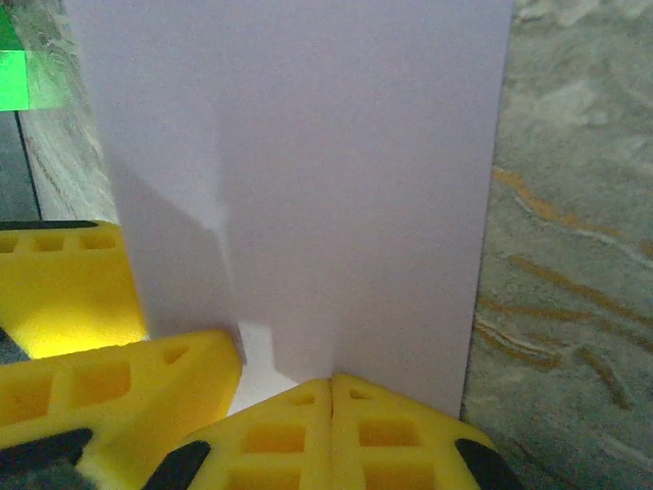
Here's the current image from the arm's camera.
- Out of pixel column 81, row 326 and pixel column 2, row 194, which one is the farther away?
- pixel column 2, row 194
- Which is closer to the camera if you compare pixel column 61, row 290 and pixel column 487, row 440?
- pixel column 487, row 440
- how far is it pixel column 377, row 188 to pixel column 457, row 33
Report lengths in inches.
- 1 in
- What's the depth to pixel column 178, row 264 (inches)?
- 4 in
